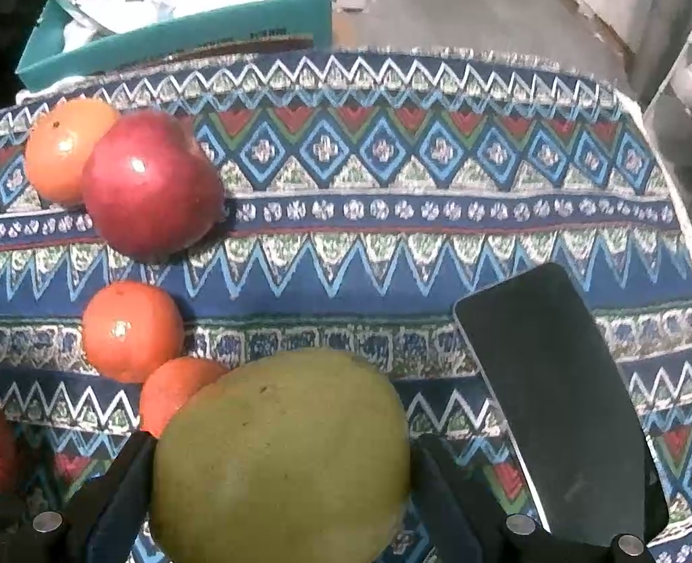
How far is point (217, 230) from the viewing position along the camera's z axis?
0.219 m

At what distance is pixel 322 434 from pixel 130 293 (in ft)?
0.380

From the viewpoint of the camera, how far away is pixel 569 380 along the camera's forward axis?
0.588ft

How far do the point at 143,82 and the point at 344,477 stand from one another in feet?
0.892

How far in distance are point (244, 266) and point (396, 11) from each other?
1.091 metres

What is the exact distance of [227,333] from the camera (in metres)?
0.195

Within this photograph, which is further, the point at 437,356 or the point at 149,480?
the point at 437,356

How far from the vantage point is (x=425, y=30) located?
0.942 m

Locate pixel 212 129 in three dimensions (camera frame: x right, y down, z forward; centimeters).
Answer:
(-7.9, -9.6, 23.7)

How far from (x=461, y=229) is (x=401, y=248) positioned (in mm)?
38

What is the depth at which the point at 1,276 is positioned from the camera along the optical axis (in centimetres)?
19.4

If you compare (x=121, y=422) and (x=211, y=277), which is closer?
(x=121, y=422)

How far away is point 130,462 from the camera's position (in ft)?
0.274

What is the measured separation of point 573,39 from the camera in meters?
1.038

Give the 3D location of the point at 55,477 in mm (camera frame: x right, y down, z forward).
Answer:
(-142, 94, 152)

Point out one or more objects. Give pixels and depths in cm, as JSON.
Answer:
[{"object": "yellow-green pear-like fruit", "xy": [278, 476], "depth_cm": 8.0}, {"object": "teal box", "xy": [180, 34], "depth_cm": 34.5}]

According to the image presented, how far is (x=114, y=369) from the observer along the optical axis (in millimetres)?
156
